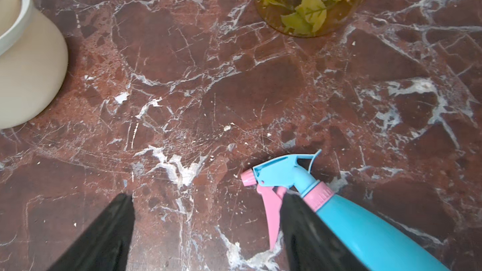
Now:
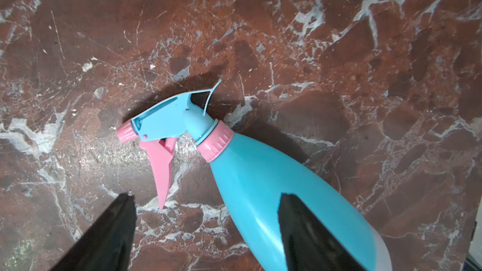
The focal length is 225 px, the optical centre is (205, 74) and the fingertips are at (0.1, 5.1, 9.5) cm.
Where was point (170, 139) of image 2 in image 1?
[281, 188]
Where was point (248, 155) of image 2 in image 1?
[349, 214]
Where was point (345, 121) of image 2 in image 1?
[448, 217]
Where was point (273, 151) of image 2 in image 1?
[372, 217]
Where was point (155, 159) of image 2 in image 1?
[269, 203]
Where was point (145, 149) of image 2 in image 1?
[261, 193]
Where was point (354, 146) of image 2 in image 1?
[468, 251]
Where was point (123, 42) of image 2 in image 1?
[252, 116]
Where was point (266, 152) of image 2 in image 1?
[365, 215]
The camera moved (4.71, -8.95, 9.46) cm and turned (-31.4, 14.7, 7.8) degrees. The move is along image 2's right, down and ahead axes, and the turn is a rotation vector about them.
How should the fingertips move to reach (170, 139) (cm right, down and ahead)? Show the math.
In image 1: (281, 188)
Lens distortion: small
With the camera's turn undone = (281, 188) rotated by (31.4, -14.7, -7.8) degrees = (220, 48)
Parallax in y = 48 − 139 = -91 px
Pixels from centre = 48 − 74 = -26 px
Depth = (focal length × move down − pixels from centre × move ahead) / parallax = (225 × (-8.95) − (-26) × 9.46) / (-91) = (-2013.75 − (-245.96)) / (-91) = -1767.79 / (-91) = 19.4 cm
Right of the camera ≈ -3.1 cm
Down from the camera ≈ 5.2 cm
From the fingertips = (right, down, depth) − fingertips = (-3.1, 5.2, 19.4) − (0.1, 5.1, 9.5) = (-3.2, 0.1, 9.9) cm
Between the fingers? no
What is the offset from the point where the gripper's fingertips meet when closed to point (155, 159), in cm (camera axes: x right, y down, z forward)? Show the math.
In image 1: (269, 203)
Lens distortion: small
With the camera's turn undone = (269, 203) rotated by (31.4, -14.7, -7.8) degrees = (211, 61)
Parallax in y = 61 − 159 = -98 px
Pixels from centre = 61 − 74 = -13 px
Depth = (focal length × move down − pixels from centre × move ahead) / parallax = (225 × (-8.95) − (-13) × 9.46) / (-98) = (-2013.75 − (-122.98)) / (-98) = -1890.77 / (-98) = 19.3 cm
Right of the camera ≈ -4.3 cm
Down from the camera ≈ 6.7 cm
From the fingertips = (right, down, depth) − fingertips = (-4.3, 6.7, 19.3) − (0.1, 5.1, 9.5) = (-4.4, 1.6, 9.8) cm
Between the fingers? no
